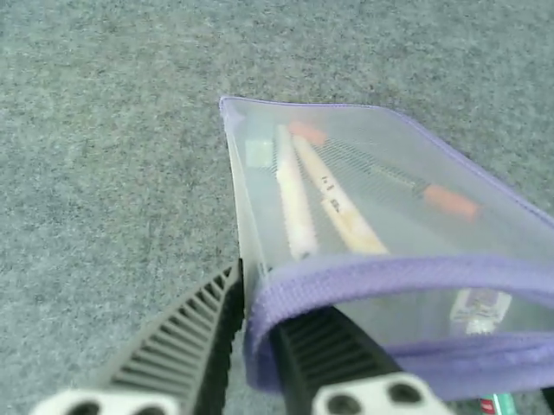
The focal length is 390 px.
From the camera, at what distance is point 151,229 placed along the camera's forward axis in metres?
0.265

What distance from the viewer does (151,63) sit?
0.961ft

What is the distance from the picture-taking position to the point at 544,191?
0.285 meters

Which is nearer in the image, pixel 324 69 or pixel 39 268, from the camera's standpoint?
pixel 39 268

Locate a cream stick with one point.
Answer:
[293, 194]

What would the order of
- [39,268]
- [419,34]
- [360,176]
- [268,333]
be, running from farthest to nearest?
[419,34] → [39,268] → [360,176] → [268,333]

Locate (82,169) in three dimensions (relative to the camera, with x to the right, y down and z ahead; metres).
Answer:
(-0.133, -0.027, 0.272)

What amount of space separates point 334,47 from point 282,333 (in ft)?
0.859

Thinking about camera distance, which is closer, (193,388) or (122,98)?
(193,388)

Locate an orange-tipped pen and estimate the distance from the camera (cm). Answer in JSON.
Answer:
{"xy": [446, 199], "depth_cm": 23.9}

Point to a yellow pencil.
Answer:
(342, 212)

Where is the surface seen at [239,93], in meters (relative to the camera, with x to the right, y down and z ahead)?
(-0.027, -0.085, 0.291)

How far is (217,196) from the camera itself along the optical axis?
272 mm

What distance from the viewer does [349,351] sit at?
0.089 metres

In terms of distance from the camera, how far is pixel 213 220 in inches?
10.56

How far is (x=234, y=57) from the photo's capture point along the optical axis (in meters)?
0.298

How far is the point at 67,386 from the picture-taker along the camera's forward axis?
24.0 cm

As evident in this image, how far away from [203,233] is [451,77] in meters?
0.223

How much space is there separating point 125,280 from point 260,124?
0.447 feet

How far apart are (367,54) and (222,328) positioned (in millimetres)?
268
